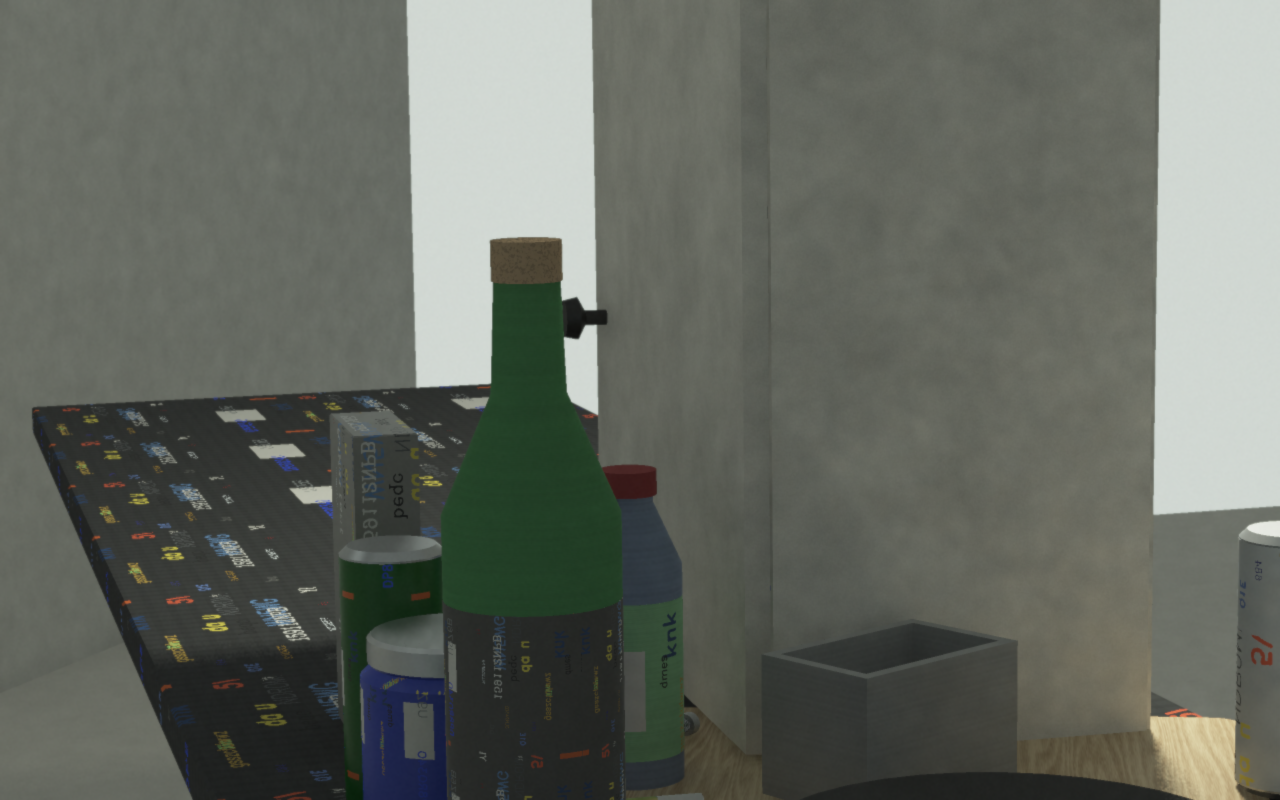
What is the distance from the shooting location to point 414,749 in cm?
120.2

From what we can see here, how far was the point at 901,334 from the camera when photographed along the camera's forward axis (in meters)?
1.379

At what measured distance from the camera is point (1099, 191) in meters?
1.394

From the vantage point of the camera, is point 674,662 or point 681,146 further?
point 681,146

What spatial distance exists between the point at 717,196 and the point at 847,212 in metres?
0.077

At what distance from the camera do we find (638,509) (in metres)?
1.335

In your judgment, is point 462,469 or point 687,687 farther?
point 687,687

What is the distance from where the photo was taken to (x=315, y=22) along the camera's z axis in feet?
19.268

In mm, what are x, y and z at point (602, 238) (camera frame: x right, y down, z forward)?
(-24, -104, 1685)

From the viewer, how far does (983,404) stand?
54.91 inches

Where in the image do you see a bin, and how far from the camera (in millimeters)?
(887, 708), 1280 millimeters

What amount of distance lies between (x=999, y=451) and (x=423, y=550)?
0.323 meters

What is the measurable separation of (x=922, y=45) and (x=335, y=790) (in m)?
0.493

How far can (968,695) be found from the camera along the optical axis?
1321 millimetres

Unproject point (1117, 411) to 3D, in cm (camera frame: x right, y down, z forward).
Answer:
(25.9, 0.6, 141.3)

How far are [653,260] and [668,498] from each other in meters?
0.142

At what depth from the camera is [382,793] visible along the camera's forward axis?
47.89 inches

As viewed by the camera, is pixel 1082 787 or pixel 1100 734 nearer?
pixel 1082 787
